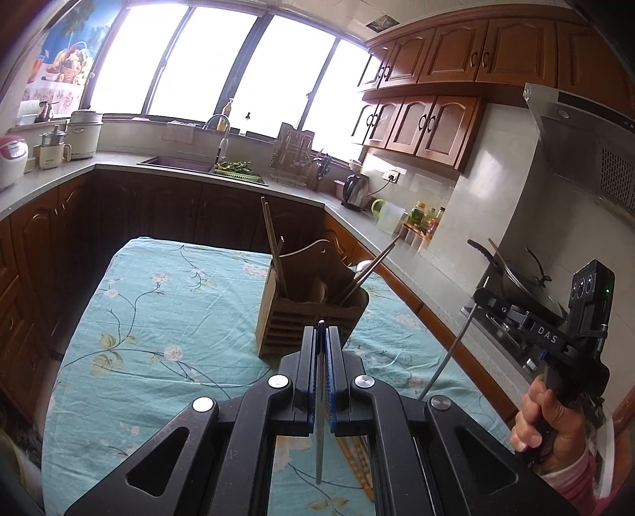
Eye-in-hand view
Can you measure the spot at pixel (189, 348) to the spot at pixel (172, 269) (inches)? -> 8.8 in
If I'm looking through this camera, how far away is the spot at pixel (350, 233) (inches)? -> 45.6 in
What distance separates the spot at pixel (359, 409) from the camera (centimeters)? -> 6.8 cm
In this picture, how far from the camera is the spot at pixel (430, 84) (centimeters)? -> 91.3 cm
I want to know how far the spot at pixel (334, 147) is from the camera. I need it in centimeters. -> 198.5 cm
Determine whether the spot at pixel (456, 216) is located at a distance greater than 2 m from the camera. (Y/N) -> N
